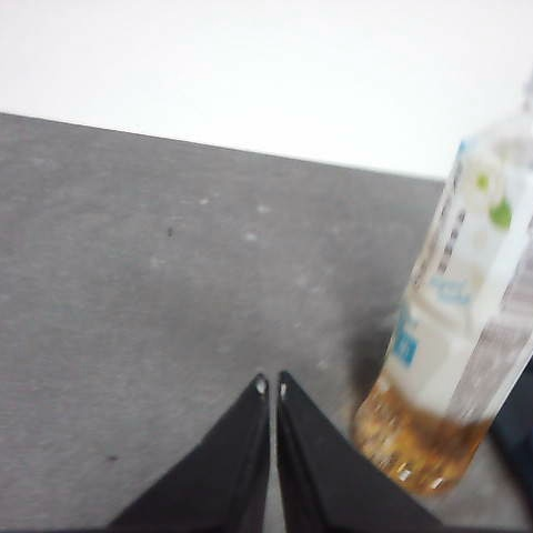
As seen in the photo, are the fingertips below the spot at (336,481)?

No.

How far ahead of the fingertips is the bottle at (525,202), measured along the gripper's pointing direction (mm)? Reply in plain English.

Approx. 86 millimetres.

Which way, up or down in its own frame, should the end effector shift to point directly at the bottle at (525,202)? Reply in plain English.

Move the gripper up.

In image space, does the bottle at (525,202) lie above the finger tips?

Yes.

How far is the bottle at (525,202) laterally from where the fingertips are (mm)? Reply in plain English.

96 millimetres right.

